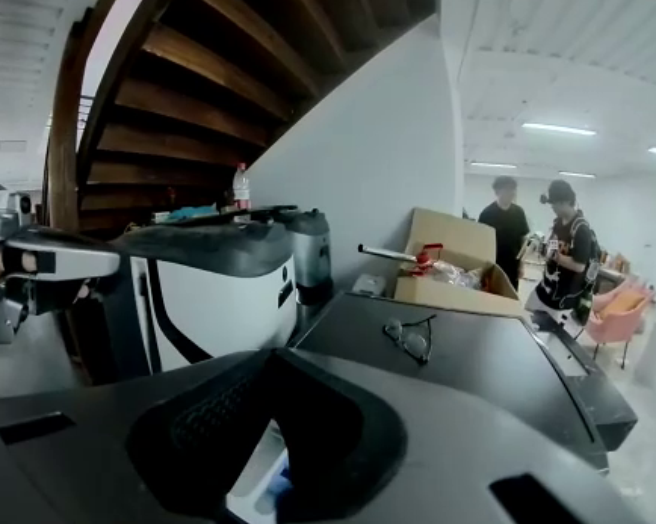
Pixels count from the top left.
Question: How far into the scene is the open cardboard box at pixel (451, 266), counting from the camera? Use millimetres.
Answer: The camera is 1021 millimetres from the open cardboard box at pixel (451, 266).

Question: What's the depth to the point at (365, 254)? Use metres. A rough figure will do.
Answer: Estimated at 1.74 metres.

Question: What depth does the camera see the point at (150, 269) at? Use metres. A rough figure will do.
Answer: That's 0.50 metres.

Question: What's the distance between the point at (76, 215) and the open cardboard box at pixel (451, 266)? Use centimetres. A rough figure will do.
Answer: My estimate is 195 centimetres.

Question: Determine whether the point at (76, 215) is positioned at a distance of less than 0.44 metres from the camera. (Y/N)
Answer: N

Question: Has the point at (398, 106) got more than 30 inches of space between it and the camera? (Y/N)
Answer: Y

